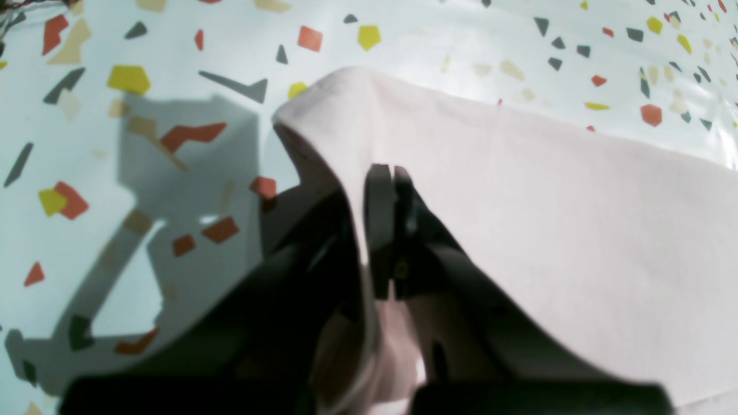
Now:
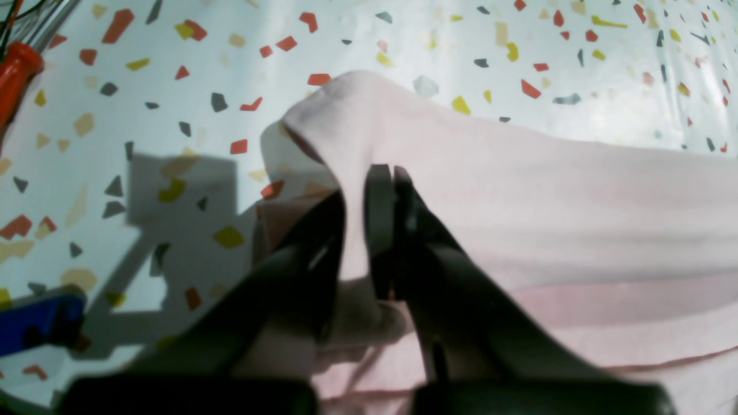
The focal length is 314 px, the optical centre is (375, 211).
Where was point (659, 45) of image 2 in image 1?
out of view
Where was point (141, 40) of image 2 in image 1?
out of view
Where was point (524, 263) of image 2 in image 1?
out of view
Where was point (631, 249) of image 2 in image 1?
out of view
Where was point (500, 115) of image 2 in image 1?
hidden
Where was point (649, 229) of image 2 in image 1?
out of view
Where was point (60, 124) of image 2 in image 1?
out of view
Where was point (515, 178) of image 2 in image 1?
out of view
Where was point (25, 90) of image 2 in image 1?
out of view
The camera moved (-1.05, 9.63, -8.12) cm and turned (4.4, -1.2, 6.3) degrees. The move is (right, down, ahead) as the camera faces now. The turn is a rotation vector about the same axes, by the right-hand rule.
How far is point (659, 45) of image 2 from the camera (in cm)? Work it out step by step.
Same point in image 1: out of view, so can't triangulate
Depth by eye ≈ 20.8 cm
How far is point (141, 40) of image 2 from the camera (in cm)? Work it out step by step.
Same point in image 1: out of view, so can't triangulate
Depth by eye ≈ 15.3 cm
